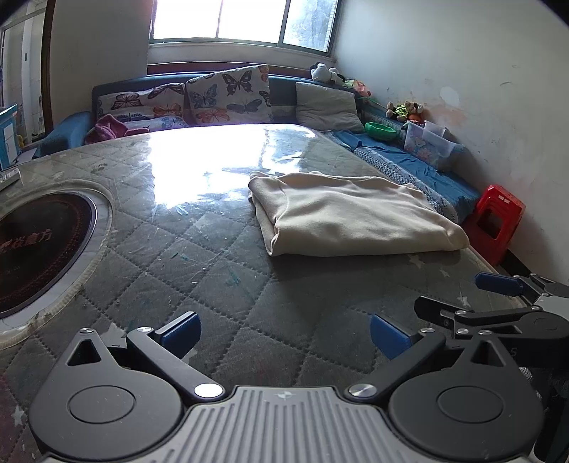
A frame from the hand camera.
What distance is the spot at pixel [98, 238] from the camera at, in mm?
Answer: 233 millimetres.
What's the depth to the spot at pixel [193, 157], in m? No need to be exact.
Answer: 0.41 metres.
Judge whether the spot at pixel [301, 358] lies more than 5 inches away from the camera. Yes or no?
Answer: Yes.
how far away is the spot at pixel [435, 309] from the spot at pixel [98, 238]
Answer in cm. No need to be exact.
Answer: 32 centimetres.
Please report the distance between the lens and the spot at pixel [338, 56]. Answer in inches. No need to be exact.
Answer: 97 inches.
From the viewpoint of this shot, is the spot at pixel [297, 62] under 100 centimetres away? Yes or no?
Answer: No.
